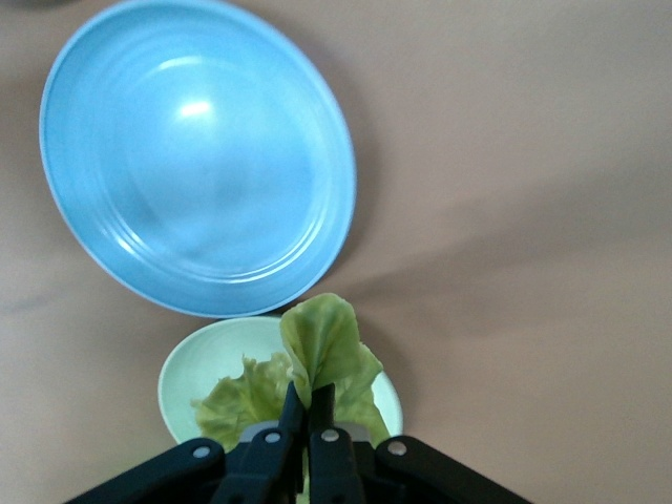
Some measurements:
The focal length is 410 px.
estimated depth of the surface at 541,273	0.280 meters
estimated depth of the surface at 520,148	0.248 meters
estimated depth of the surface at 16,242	0.314 meters
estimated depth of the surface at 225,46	0.229 meters
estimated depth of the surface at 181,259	0.290 meters
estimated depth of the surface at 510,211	0.265 meters
